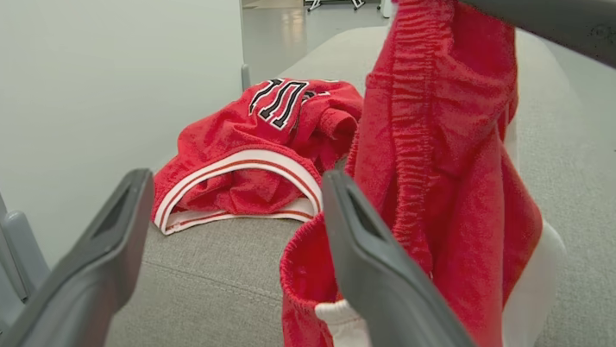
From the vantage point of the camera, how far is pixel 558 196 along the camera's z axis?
0.422m

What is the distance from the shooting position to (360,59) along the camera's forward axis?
33.15 inches

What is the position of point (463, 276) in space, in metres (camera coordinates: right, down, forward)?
(0.073, 0.049, 0.221)

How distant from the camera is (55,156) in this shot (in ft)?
2.204

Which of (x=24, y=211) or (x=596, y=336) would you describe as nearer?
(x=596, y=336)

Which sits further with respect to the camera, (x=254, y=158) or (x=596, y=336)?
(x=254, y=158)

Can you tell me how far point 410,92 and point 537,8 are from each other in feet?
0.170

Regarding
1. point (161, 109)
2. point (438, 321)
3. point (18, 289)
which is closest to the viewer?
point (438, 321)

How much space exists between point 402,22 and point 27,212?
2.227 ft

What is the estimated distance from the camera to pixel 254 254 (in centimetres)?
36.9

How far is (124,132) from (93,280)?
33.75 inches

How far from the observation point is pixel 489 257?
217mm

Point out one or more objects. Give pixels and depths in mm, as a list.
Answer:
- crumpled red jersey (242, 166): 383 mm
- grey seat (225, 313): 350 mm

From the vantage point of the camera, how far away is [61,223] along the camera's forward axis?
706 mm

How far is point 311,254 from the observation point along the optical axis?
0.227 m

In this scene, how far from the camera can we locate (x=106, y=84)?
775 millimetres

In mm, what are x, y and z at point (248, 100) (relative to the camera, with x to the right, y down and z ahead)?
(-58, -73, 420)

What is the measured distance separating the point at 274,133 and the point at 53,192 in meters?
0.502
